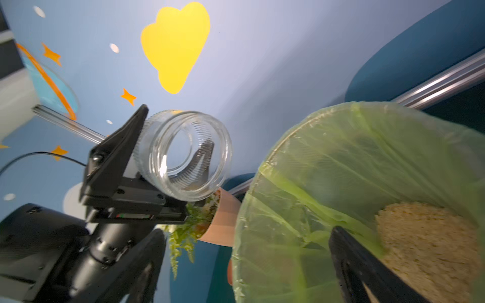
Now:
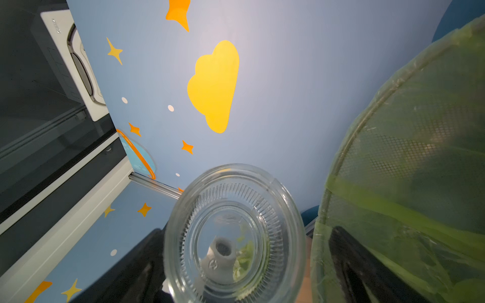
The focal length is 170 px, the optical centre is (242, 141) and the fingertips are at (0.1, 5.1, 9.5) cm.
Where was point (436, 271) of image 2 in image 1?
[304, 226]
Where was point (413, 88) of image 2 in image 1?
[326, 122]
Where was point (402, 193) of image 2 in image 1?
[303, 180]
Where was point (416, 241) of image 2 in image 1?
[301, 209]
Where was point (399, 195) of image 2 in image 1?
[301, 182]
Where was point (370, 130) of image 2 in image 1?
[296, 138]
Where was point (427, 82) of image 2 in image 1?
[333, 122]
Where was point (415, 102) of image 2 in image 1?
[325, 130]
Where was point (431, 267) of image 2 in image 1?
[303, 224]
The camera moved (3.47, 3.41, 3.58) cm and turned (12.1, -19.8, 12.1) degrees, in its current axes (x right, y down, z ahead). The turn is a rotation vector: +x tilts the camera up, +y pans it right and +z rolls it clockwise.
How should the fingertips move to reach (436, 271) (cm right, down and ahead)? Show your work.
Match in image 1: (304, 226)
Lens distortion: small
With the camera's turn undone = (304, 226) rotated by (-12.1, 19.8, -12.1) degrees = (434, 279)
Parallax in y = 279 - 271 = 8 px, too small to triangulate
Depth by eye ~ 17.7 cm
Right of the camera ~ 20.1 cm
Down from the camera ~ 12.7 cm
From the fingertips = (right, down, depth) - fingertips = (20.1, 12.7, 17.7) - (0.1, 5.1, 9.5) = (20.0, 7.6, 8.2) cm
Between the fingers? no
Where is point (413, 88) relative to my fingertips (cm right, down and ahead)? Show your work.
Match in image 1: (326, 122)
Lens distortion: small
With the camera's turn undone = (326, 122) rotated by (-12.1, 19.8, -12.1) degrees = (412, 129)
Parallax in y = 129 - 88 = 41 px
Pixels from centre = 129 - 141 = -12 px
Depth = (focal length * move down - pixels from centre * move ahead) / parallax = (170 * 3.41 - (-12) * 3.58) / 41 = (579.7 - (-42.96)) / 41 = 622.66 / 41 = 15.2 cm
Right of the camera ~ 15.3 cm
Down from the camera ~ -4.4 cm
From the fingertips = (right, down, depth) - fingertips = (15.3, -4.4, 15.2) - (0.1, 5.1, 9.5) = (15.2, -9.5, 5.7) cm
Between the fingers? no
